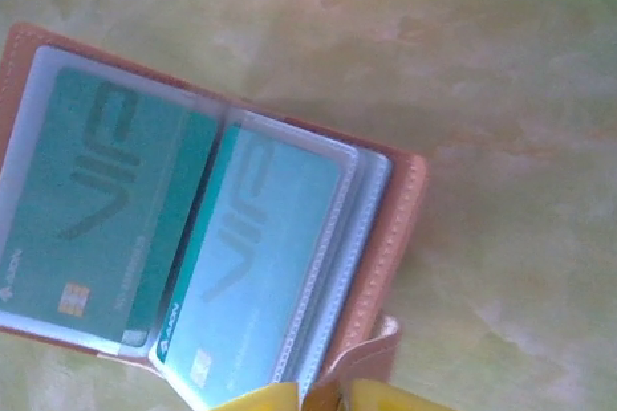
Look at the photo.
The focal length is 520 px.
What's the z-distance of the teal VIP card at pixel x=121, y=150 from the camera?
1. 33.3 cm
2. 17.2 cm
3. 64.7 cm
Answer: 2.
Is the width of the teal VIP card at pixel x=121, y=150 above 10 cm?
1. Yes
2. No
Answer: 2.
